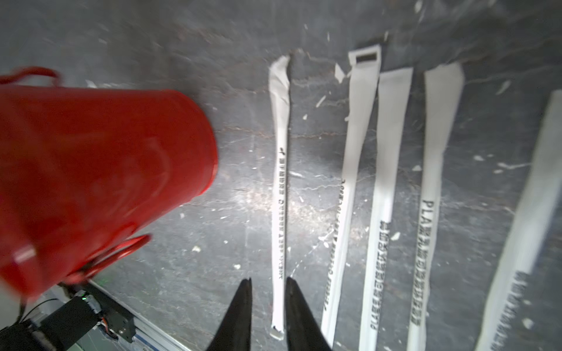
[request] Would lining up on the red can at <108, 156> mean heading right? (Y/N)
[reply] N.
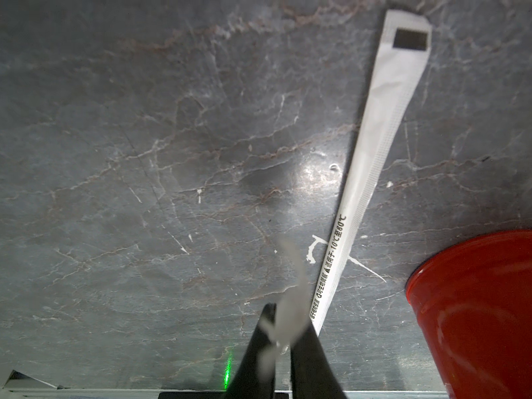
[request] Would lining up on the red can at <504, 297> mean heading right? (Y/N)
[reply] Y.
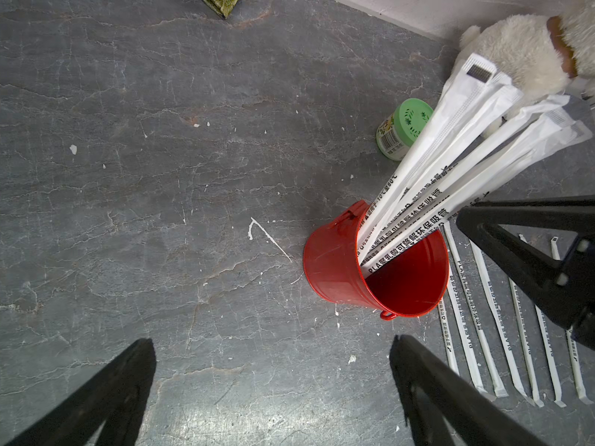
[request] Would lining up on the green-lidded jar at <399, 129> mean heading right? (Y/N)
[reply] Y.
